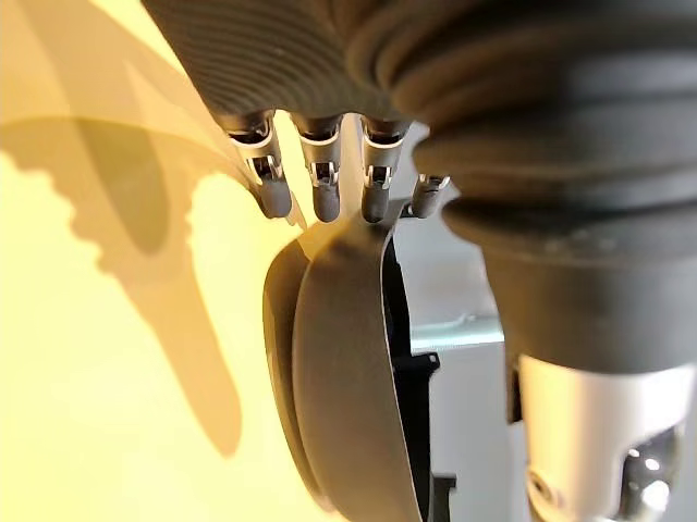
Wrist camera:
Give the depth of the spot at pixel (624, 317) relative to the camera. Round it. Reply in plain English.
In camera coordinates, the spot at pixel (624, 317) has a depth of 5 cm.

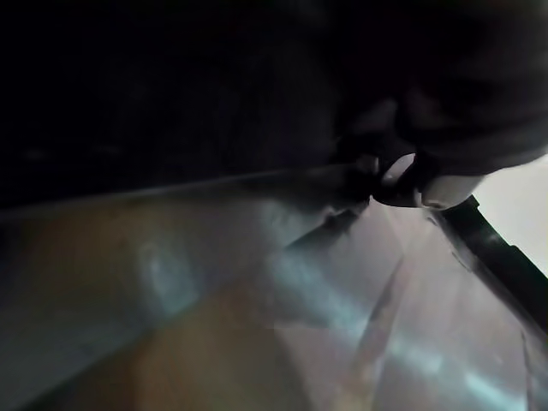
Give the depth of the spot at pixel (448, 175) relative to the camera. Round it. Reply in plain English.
In camera coordinates, the spot at pixel (448, 175) has a depth of 7 cm.

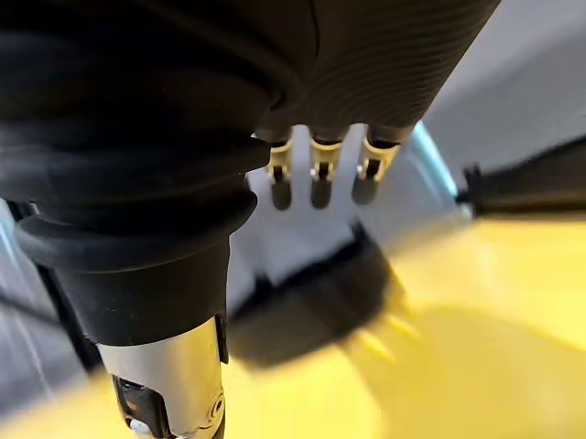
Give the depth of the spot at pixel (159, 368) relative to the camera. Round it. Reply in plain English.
In camera coordinates, the spot at pixel (159, 368) has a depth of 8 cm.

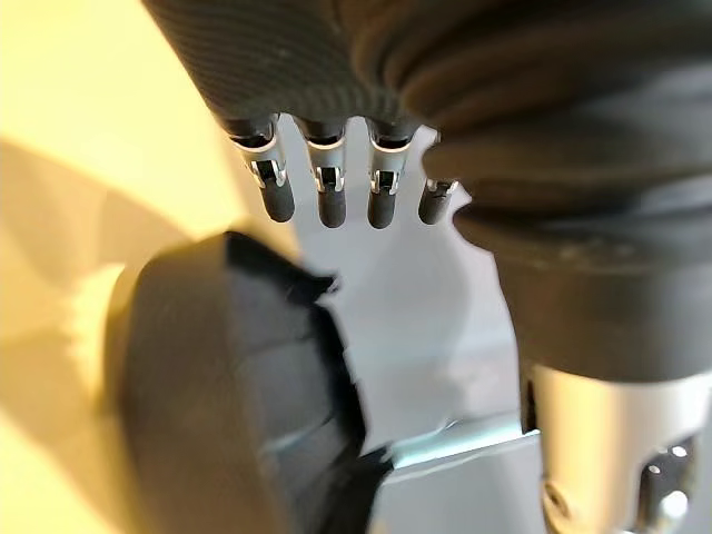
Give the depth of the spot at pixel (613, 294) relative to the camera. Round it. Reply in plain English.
In camera coordinates, the spot at pixel (613, 294) has a depth of 5 cm.

